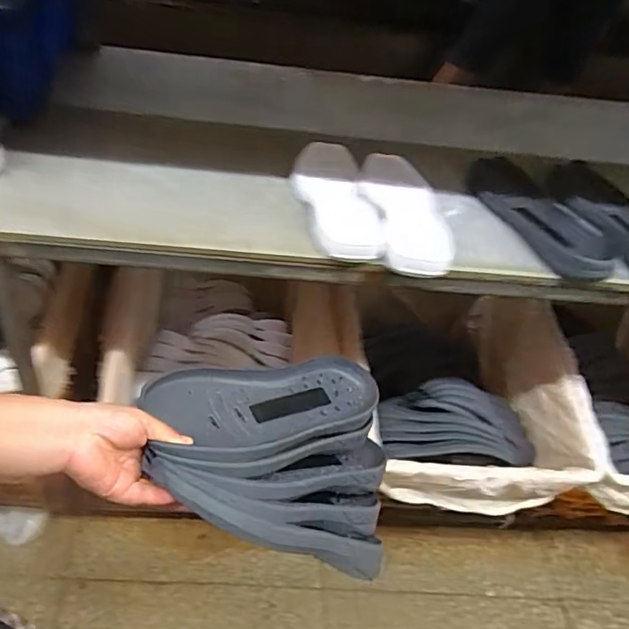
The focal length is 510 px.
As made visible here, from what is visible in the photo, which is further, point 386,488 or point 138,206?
point 386,488

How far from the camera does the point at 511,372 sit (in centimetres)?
140.8

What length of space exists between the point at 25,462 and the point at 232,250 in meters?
0.36

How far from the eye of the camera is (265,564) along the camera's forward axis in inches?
50.51

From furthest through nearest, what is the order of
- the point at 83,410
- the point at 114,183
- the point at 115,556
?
the point at 115,556
the point at 114,183
the point at 83,410

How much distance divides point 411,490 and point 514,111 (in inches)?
32.13

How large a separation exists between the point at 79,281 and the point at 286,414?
82.4 cm

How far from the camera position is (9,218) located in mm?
616

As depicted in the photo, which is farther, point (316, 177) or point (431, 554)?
point (431, 554)

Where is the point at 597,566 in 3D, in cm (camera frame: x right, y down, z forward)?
(71.6, 65.9, 151.6)

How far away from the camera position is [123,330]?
120.4cm

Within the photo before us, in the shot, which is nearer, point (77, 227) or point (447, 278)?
point (77, 227)

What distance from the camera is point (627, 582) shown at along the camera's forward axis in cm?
150.9

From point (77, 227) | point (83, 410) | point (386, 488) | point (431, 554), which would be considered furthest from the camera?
point (431, 554)

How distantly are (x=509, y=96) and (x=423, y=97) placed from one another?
0.610ft

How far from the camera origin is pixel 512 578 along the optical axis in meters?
1.44

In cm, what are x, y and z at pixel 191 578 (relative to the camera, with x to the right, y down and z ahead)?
(-30.8, 63.6, 122.2)

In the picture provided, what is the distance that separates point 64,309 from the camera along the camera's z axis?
3.809ft

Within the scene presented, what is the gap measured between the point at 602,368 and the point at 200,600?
1.16 meters

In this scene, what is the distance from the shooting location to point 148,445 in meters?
0.44

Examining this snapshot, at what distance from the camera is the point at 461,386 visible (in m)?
1.19

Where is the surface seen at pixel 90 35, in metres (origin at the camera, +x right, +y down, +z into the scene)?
(-0.468, -0.577, 0.978)

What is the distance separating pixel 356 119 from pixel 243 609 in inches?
44.63
